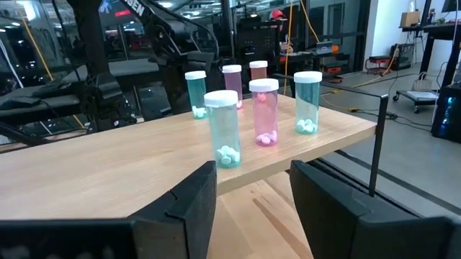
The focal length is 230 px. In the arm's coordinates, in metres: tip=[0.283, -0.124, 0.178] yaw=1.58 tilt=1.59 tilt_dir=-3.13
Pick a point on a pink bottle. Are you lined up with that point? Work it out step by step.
Pink bottle: at (263, 86)
Spot straight below the gripper: (261, 244)
Gap right in the image: about 0.015 m
Gap up in the image: about 0.114 m
Image right, in the arm's axes = (cos(yaw), sin(yaw)) = (cos(1.58), sin(1.58)) = (-0.009, 1.000)
Image up, in the arm's axes = (-sin(yaw), cos(yaw)) = (-1.000, -0.009)
Move = gap right * image right + gap up * image up = 0.015 * (-0.009, 1.000) + 0.114 * (-1.000, -0.009) = (-0.114, 0.014) m
Target = tip + move = (0.283, -0.124) + (-0.114, 0.014) = (0.169, -0.110) m
Distance to move = sqrt((-0.114)^2 + 0.014^2) = 0.115 m
Lined up (within 0.02 m)? 0.115 >= 0.02, so no
